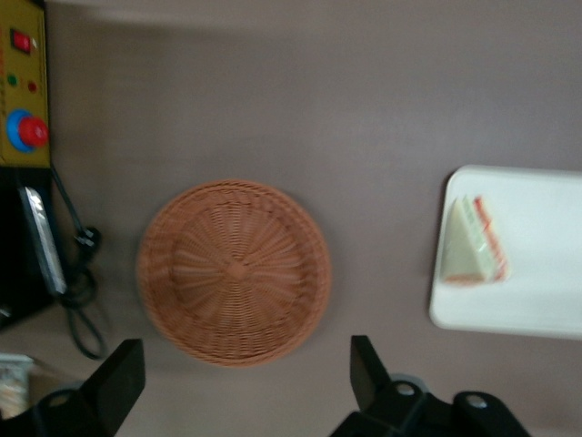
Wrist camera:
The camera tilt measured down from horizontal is 83°.
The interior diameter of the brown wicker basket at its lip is 275 mm.
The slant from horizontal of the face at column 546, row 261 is 0°.
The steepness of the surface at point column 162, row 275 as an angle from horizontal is 56°.
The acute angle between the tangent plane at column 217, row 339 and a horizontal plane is 39°.
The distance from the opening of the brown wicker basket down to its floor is 44 mm.
